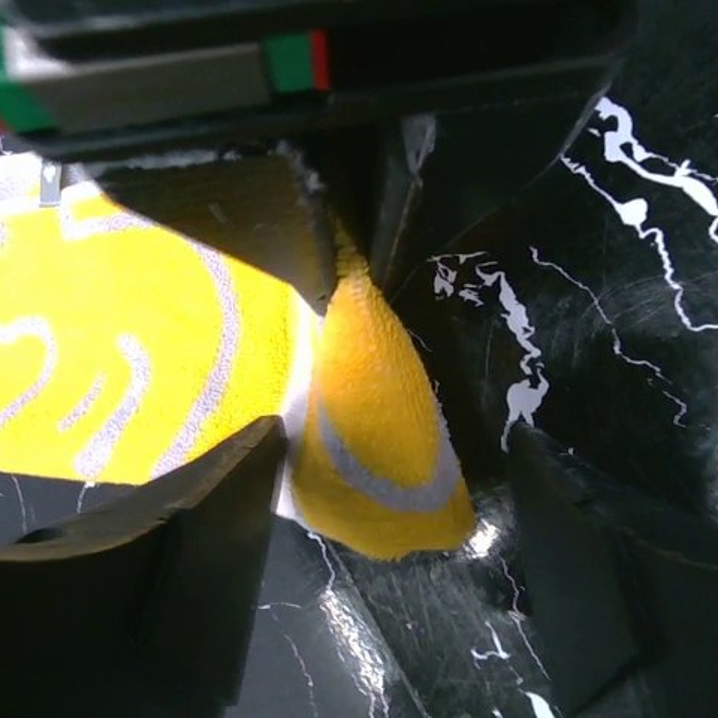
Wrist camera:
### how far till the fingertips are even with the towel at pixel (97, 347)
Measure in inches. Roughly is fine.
2 in

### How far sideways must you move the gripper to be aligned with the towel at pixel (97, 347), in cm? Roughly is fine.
Left: 11 cm

